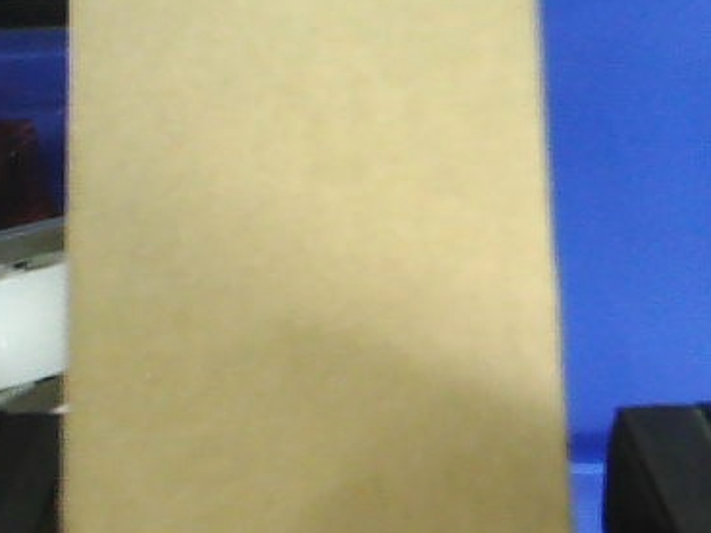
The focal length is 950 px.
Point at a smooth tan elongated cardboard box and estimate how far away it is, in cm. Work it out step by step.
Pixel: (318, 507)
Endpoints: (70, 242), (550, 242)
Apparent span = 550 − 70 = 480 px
Real span ≈ 4.9 cm
Distance from the camera = focal length × real span ÷ apparent span = 950 × 4.9 ÷ 480 = 9.7 cm
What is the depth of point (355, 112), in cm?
9.9
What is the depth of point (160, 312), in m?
0.097
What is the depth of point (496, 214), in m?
0.096
